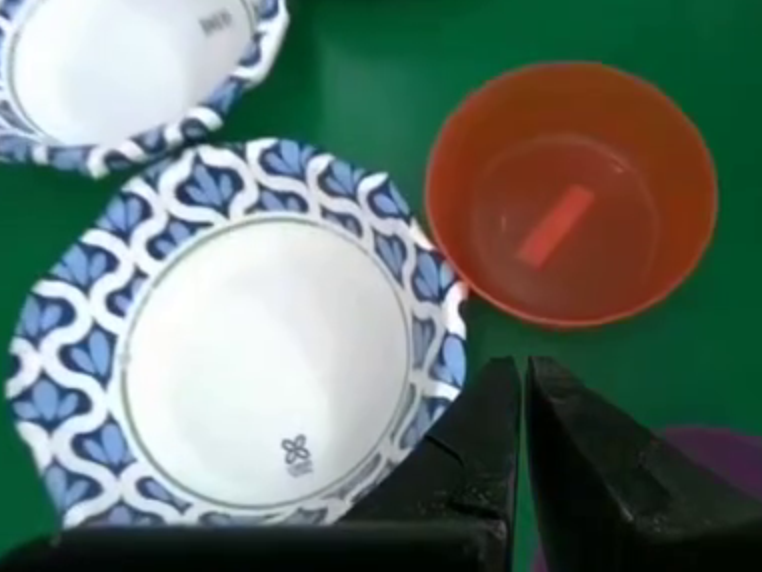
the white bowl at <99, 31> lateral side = left
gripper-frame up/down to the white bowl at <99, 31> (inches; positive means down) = -2.4
